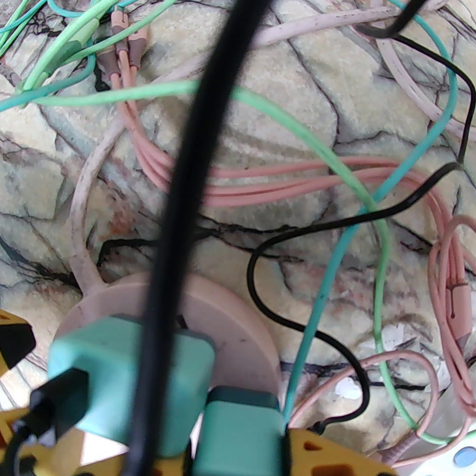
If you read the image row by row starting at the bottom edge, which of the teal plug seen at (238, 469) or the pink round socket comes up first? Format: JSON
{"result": "the teal plug"}
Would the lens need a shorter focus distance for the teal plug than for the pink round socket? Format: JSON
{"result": "yes"}
